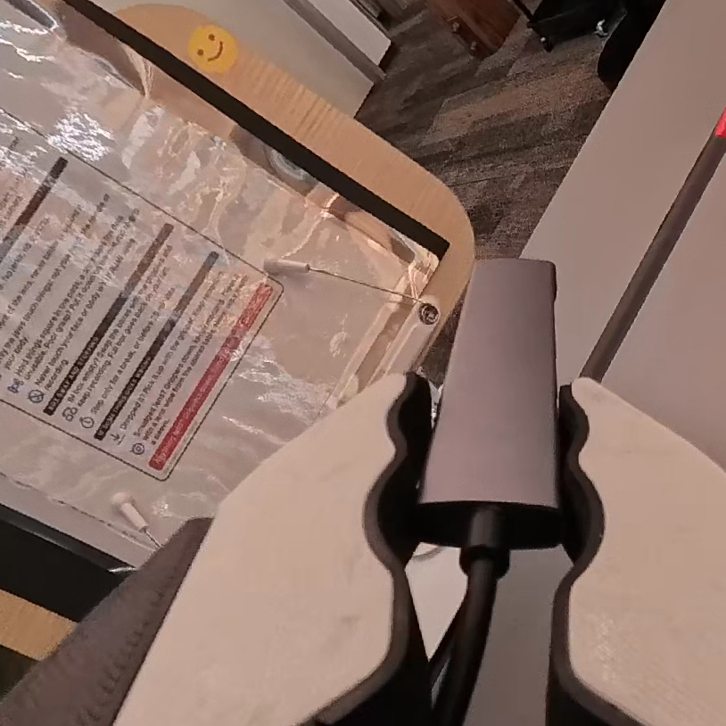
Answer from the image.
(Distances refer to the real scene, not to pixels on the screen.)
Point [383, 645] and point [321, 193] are 38 centimeters apart.
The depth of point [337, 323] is 42 centimeters.
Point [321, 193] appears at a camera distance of 43 centimeters.
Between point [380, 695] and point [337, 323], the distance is 36 centimeters.
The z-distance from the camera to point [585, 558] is 9 centimeters.
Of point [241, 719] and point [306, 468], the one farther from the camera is point [306, 468].
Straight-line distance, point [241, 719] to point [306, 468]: 4 centimeters.
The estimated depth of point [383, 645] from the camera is 7 centimeters.
